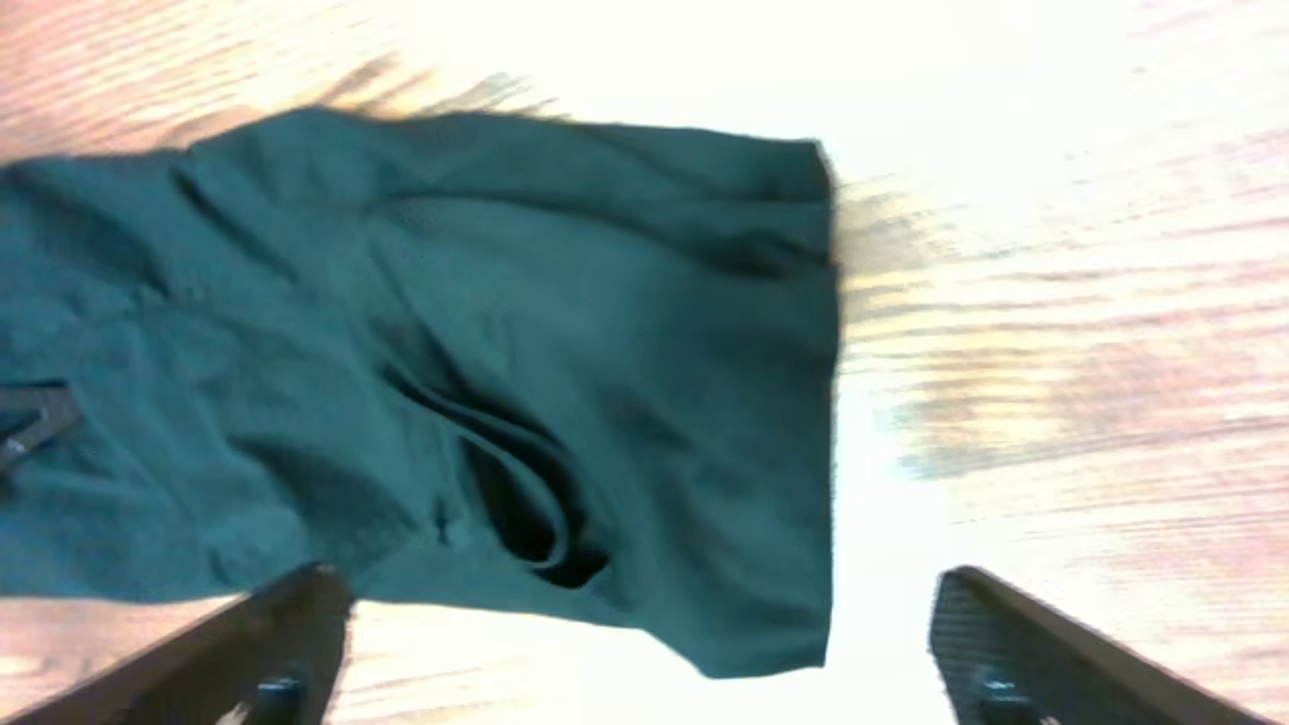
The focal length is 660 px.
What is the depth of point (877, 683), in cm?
28.8
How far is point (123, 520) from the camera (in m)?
0.340
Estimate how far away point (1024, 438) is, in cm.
24.1
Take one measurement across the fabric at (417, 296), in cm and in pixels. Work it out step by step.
Real size ≈ 22.3 cm
Opposite edges: (410, 601), (422, 120)
Apparent size = √((422 - 410)² + (601 - 120)²) = 481 px
